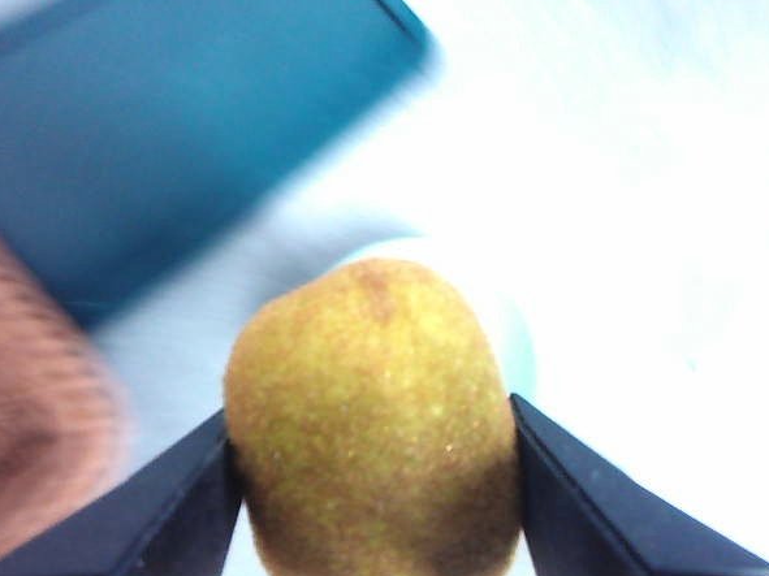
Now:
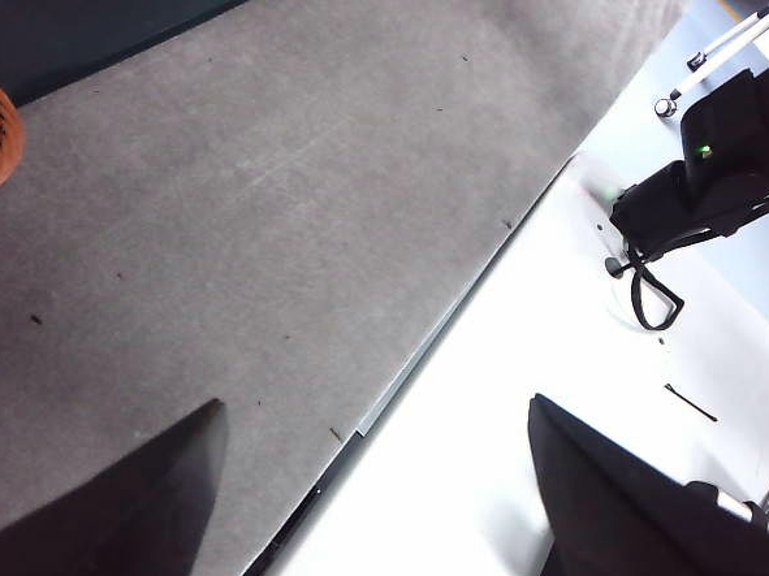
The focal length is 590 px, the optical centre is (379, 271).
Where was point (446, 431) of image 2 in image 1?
out of view
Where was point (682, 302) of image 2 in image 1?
out of view
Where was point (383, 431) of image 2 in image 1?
out of view
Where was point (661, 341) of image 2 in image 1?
out of view
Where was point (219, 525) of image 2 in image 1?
out of view
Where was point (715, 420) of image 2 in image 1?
out of view
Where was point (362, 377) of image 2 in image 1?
out of view
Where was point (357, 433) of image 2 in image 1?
out of view
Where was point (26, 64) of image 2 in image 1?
[152, 257]
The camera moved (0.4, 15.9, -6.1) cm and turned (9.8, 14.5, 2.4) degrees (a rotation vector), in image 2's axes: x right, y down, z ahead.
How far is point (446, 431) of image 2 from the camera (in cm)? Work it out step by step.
In image 1: out of view, so can't triangulate
Depth ≈ 35.6 cm
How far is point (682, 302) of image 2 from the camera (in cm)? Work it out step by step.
In image 1: out of view, so can't triangulate
Depth ≈ 50.9 cm
